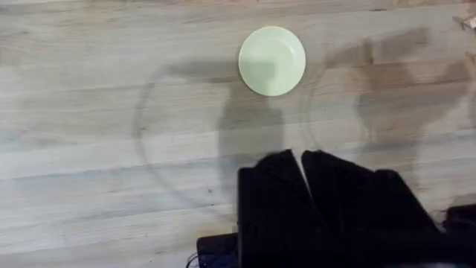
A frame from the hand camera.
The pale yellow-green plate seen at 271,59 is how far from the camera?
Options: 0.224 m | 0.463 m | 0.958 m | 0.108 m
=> 0.463 m
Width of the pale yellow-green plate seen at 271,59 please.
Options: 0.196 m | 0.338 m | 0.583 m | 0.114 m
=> 0.114 m
